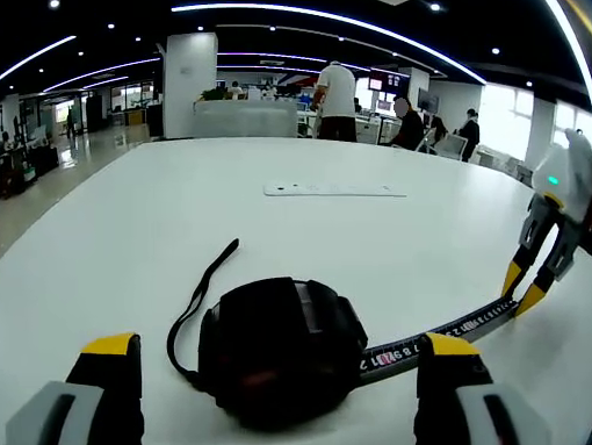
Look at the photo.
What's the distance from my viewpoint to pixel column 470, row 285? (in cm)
approx. 23.7cm
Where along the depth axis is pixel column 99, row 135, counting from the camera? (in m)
approx. 3.860m
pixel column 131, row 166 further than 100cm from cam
no
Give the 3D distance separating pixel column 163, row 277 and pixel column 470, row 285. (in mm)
approx. 347mm
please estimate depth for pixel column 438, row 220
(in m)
approx. 0.397m
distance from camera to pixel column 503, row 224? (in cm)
approx. 42.8cm
